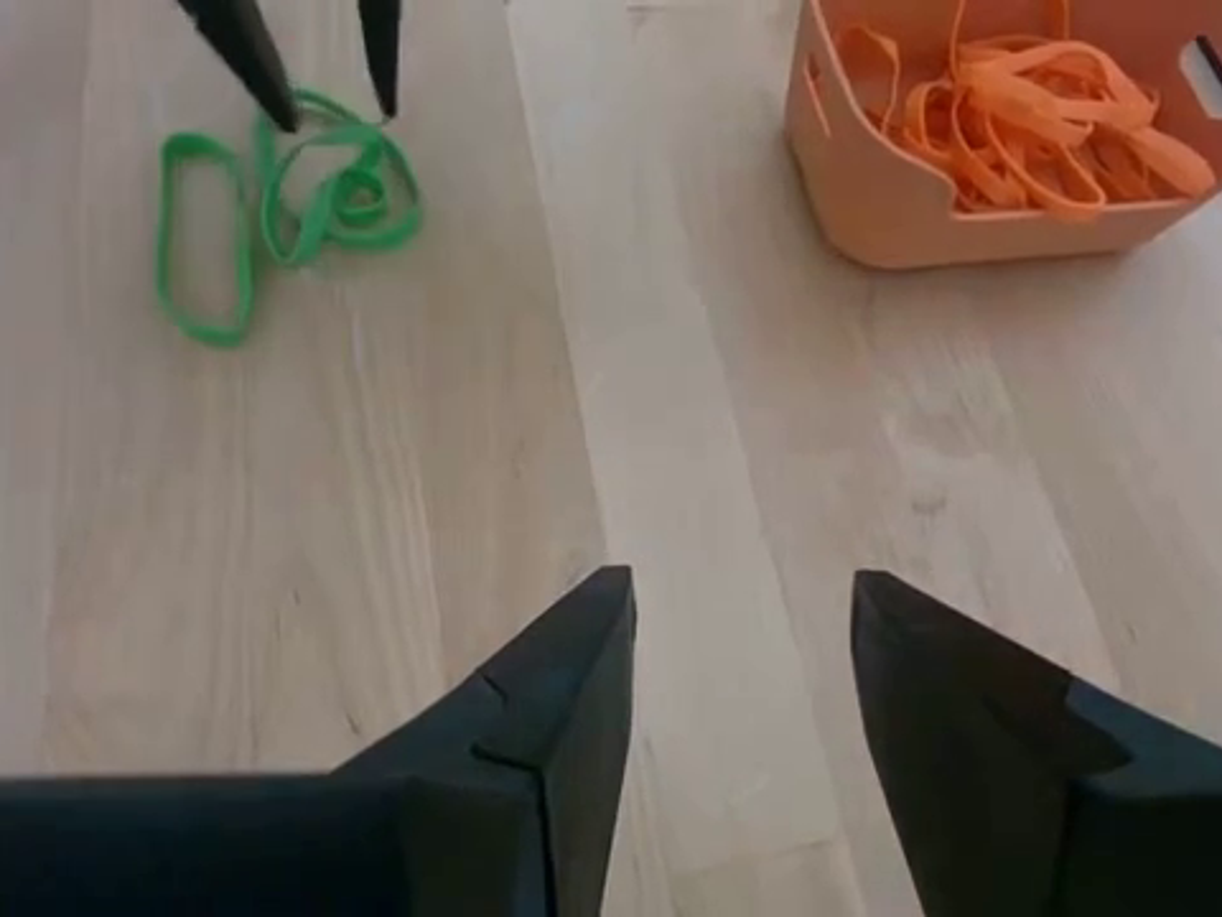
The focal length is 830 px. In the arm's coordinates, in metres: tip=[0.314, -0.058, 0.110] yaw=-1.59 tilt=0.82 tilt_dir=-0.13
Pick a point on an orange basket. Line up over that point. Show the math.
Orange basket: pixel (879, 194)
Spot straight below the gripper: (661, 728)
Gap right in the picture ≈ 0.059 m
Gap up in the picture ≈ 0.146 m
Picture right, in the arm's axes = (cos(yaw), sin(yaw)) = (cos(-1.59), sin(-1.59)) = (-0.019, -1.000)
Picture up, in the arm's axes = (-sin(yaw), cos(yaw)) = (1.000, -0.019)
Move = gap right × picture right + gap up × picture up = 0.059 × (-0.019, -1.000) + 0.146 × (1.000, -0.019) = (0.145, -0.062) m
New position = tip + move = (0.314, -0.058) + (0.145, -0.062) = (0.459, -0.120) m
Distance to move = √(0.145² + (-0.062)²) = 0.158 m
Already lined up (within 0.02 m)? 0.158 ≥ 0.02, so no
